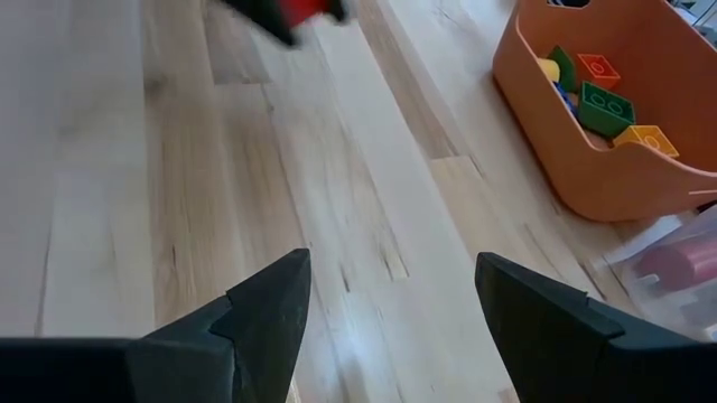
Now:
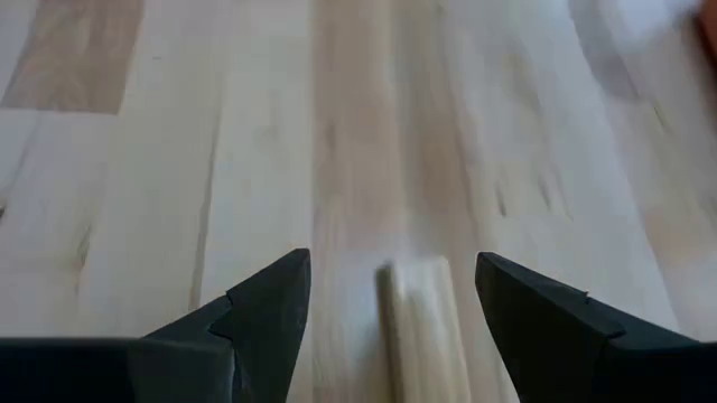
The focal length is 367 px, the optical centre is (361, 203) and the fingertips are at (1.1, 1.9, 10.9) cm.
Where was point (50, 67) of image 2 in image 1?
out of view
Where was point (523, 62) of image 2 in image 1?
[353, 142]
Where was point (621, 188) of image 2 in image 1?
[452, 239]
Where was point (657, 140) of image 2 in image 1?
[476, 187]
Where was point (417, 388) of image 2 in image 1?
out of view
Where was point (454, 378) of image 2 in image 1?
out of view
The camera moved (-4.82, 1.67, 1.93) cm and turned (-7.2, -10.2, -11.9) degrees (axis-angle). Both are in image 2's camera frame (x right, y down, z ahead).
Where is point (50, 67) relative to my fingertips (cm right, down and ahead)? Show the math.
Same point in image 1: out of view, so can't triangulate
Estimated depth ≈ 16.6 cm
Right of the camera ≈ -14.3 cm
Down from the camera ≈ -6.2 cm
Offset = (right, down, depth) - fingertips = (-14.3, -6.2, 16.6) - (1.1, 1.9, 10.9) = (-15.4, -8.1, 5.7) cm
Between the fingers? no
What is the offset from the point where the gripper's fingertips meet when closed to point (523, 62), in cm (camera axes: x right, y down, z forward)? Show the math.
Same point in image 1: (353, 142)
Lens distortion: small
With the camera's turn undone = (353, 142) rotated by (7.2, 10.2, 11.9) degrees = (438, 99)
Shift in x = 438 - 523 = -85 px
Pixels from centre = 438 - 361 = 77 px
Depth = (focal length * move right - pixels from centre * move ahead) / shift = (367 * (-4.82) - 77 * 1.93) / (-85) = (-1768.94 - 148.61) / (-85) = -1917.55 / (-85) = 22.6 cm
Right of the camera ≈ 10.1 cm
Down from the camera ≈ -8.8 cm
Offset = (right, down, depth) - fingertips = (10.1, -8.8, 22.6) - (1.1, 1.9, 10.9) = (9.0, -10.7, 11.7) cm
Between the fingers? no
